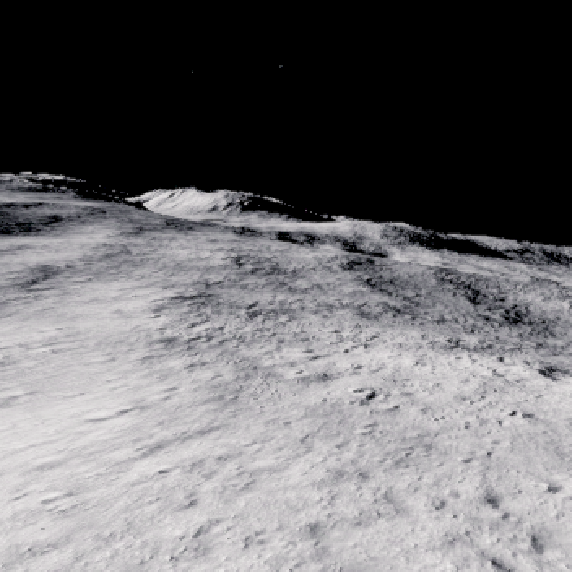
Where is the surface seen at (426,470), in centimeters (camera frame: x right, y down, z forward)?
(345, 461, 1271)

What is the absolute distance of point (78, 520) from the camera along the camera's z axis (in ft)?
33.1

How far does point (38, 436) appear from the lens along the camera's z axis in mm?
16241

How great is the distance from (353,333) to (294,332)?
4.88 meters

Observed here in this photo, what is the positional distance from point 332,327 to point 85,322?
20285mm

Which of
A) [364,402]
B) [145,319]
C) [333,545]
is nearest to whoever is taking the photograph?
[333,545]

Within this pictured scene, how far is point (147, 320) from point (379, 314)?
2486 cm

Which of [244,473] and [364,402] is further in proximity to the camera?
[364,402]

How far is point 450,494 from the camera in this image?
11.3 metres

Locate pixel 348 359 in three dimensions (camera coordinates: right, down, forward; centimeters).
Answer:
(361, 445, 3015)

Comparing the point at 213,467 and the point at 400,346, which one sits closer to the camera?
the point at 213,467

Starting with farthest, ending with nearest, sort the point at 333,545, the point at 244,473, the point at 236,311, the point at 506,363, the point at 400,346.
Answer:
1. the point at 236,311
2. the point at 400,346
3. the point at 506,363
4. the point at 244,473
5. the point at 333,545

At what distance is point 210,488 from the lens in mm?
11501

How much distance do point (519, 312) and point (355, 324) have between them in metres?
33.1

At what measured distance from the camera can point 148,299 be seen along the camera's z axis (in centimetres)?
5169

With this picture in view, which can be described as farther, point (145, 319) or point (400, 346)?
point (145, 319)

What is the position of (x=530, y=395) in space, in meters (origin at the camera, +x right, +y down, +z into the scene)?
(10.40, 4.79, 22.34)

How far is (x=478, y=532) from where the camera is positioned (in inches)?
378

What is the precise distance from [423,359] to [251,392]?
14117 mm

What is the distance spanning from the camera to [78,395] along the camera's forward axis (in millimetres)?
21650

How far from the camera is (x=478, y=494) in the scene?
11.3m

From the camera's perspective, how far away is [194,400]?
2015 cm

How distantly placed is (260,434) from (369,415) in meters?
4.37
